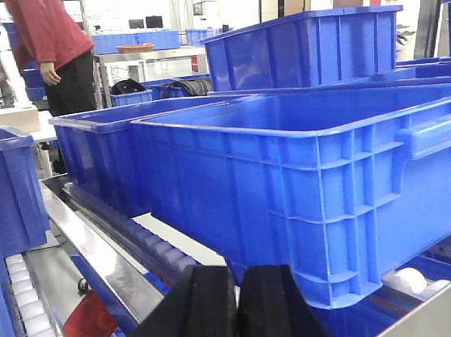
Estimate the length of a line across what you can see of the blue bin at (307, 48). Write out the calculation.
True size ≈ 48.4 cm
Opposite edges: (208, 60), (395, 38)
Apparent size = sqrt((395 - 208)^2 + (60 - 38)^2) = 188 px
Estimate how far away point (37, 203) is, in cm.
63.7
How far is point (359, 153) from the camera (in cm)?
33.5
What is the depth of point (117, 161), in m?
0.688
